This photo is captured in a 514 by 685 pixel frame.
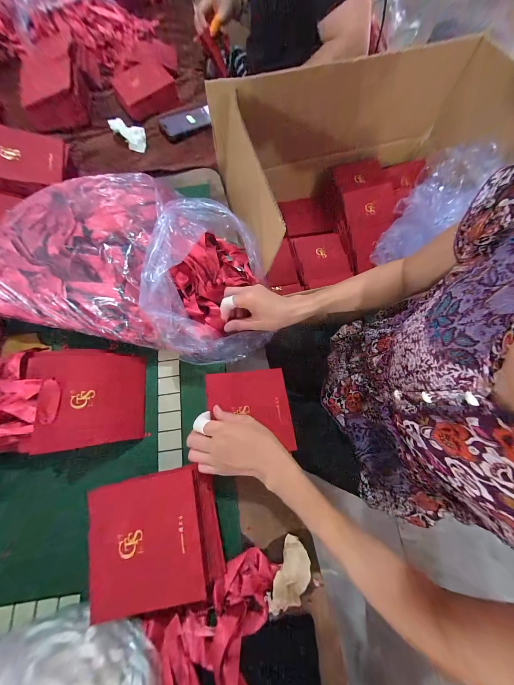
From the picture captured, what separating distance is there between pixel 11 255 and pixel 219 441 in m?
0.43

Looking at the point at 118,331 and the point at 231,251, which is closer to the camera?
the point at 118,331

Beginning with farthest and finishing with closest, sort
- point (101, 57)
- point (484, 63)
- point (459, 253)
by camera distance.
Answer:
point (101, 57), point (484, 63), point (459, 253)

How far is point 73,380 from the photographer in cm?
35.7

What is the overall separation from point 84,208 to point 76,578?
21.70 inches

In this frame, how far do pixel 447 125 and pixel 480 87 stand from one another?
2.80 inches

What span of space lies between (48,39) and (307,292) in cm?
117.7

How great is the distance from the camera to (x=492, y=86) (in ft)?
1.70

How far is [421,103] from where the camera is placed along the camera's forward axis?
0.53m

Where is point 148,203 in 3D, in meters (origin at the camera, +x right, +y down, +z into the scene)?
(-0.173, -0.222, 0.363)

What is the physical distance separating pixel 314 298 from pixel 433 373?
0.639 ft

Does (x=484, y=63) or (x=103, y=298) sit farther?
(x=484, y=63)

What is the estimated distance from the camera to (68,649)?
0.24 m

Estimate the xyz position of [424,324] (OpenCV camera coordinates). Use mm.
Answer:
(199, -22, 269)

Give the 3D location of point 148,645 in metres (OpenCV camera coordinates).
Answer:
(-0.128, 0.359, 0.269)

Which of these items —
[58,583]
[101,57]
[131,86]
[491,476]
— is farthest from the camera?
[101,57]

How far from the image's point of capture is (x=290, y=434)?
0.38 m

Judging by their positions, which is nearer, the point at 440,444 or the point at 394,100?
the point at 440,444

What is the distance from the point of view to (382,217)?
60.6 centimetres

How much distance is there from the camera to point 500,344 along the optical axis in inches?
7.25

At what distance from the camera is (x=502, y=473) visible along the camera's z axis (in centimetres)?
17.9

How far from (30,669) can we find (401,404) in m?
0.48

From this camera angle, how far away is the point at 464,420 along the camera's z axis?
0.21 meters
